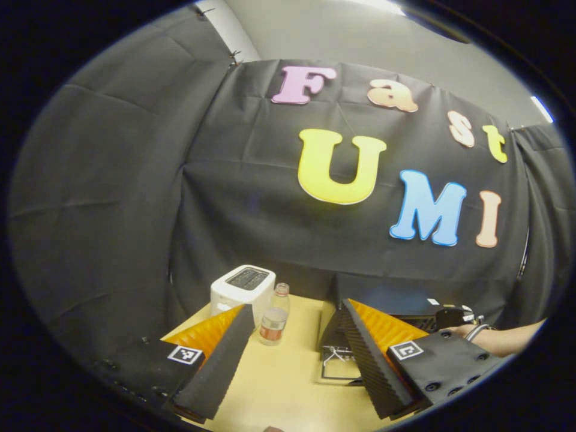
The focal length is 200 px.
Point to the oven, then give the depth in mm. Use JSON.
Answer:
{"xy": [386, 296], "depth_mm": 451}

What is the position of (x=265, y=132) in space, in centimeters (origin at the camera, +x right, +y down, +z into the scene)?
(-10.3, -42.4, 78.5)

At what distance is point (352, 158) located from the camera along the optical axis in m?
0.735

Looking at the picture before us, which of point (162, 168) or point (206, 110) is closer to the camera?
point (162, 168)

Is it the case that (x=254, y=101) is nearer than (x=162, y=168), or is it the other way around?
(x=162, y=168)

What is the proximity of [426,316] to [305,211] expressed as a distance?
594 mm

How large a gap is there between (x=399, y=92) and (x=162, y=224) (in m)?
1.376

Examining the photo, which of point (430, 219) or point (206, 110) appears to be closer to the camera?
point (430, 219)

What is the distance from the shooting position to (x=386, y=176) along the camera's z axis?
692 millimetres

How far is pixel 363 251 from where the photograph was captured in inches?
28.05

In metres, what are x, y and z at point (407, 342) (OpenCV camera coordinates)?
(0.061, 0.073, 0.063)

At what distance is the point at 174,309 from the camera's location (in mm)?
839

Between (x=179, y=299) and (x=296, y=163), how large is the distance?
41.91 inches

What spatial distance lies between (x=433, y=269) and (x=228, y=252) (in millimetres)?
945

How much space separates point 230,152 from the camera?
79.6 cm

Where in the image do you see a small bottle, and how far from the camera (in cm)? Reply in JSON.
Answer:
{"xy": [273, 321], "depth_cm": 41.1}

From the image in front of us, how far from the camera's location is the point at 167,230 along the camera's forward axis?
75.5 cm

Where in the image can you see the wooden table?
[291, 384]

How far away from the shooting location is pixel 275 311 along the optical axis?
0.420m

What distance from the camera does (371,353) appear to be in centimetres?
6.6

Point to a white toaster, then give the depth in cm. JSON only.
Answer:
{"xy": [240, 287], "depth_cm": 48.0}
